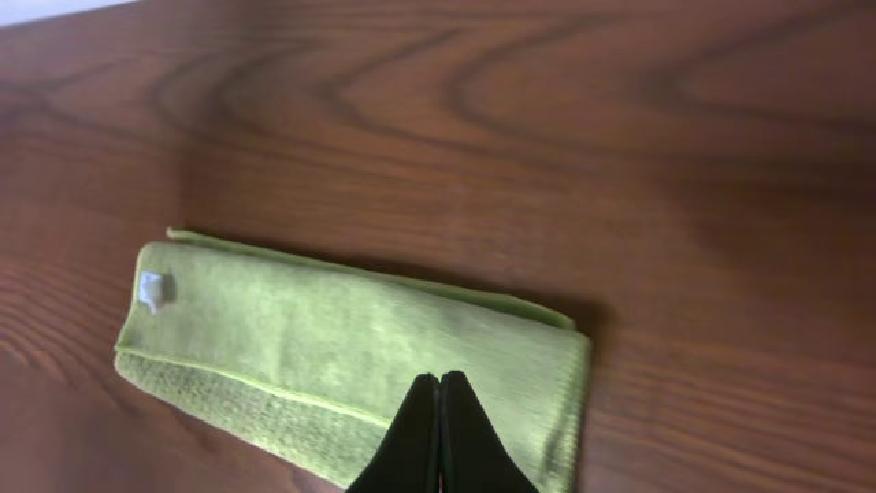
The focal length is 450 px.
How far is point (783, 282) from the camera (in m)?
0.177
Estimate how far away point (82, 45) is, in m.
0.444
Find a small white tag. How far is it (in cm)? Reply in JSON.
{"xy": [151, 289], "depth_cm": 30.8}
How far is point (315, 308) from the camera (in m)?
0.260
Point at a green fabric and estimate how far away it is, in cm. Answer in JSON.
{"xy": [290, 341], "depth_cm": 26.7}
